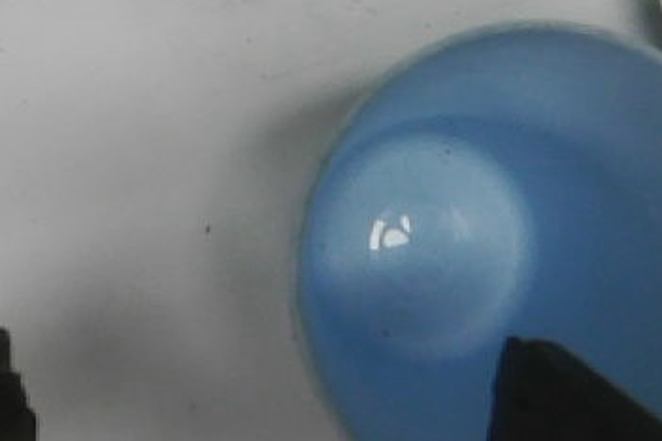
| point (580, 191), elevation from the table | 34 mm |
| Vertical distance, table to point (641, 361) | 51 mm |
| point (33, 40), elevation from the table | 0 mm |
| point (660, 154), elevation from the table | 60 mm |
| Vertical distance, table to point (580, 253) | 28 mm |
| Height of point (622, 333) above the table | 44 mm |
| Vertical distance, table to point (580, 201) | 32 mm |
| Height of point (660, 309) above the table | 52 mm |
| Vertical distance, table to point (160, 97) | 0 mm |
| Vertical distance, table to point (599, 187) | 40 mm |
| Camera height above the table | 217 mm |
